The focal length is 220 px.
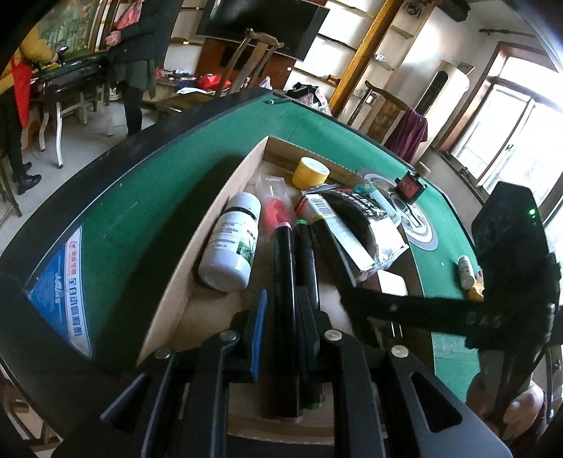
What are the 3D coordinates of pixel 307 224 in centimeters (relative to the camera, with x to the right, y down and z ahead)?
(2.2, -1.1, 18.0)

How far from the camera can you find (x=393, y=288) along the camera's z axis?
0.590 feet

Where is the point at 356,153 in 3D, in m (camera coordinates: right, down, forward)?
(0.191, -0.210, 0.495)

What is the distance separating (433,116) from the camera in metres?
1.403

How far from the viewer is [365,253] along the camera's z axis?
18.7cm

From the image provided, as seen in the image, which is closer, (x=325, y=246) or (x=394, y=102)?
(x=325, y=246)

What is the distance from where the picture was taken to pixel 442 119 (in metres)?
1.411

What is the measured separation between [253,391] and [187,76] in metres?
2.730

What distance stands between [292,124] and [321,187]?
0.290m

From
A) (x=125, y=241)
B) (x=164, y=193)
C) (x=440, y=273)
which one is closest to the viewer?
(x=125, y=241)

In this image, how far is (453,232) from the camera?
48.2cm

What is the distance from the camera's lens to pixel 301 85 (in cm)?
165.7

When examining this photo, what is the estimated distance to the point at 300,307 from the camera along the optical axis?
10.4 centimetres

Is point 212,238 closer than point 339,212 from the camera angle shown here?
Yes

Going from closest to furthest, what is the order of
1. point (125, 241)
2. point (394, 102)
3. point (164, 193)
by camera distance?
point (125, 241) < point (164, 193) < point (394, 102)

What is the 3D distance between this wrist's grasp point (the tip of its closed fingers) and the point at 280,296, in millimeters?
8

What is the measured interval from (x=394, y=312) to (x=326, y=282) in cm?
7.9

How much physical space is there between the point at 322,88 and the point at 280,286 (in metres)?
2.364

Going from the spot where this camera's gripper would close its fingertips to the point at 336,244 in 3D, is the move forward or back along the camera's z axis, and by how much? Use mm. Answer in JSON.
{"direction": "forward", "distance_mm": 33}

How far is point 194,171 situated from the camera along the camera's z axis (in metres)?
0.223

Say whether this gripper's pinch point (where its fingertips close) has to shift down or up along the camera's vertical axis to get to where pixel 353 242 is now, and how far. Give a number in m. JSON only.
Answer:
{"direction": "up", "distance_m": 0.030}

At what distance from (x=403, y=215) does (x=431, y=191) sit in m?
0.461

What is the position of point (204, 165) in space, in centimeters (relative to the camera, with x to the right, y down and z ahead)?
(-9.1, -8.5, 23.6)

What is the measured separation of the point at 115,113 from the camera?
1.505 metres

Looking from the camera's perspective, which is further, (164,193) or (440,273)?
(440,273)

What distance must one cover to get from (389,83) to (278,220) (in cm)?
225.0

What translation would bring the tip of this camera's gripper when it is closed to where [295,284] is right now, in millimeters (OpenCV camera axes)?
(10, -3, 14)
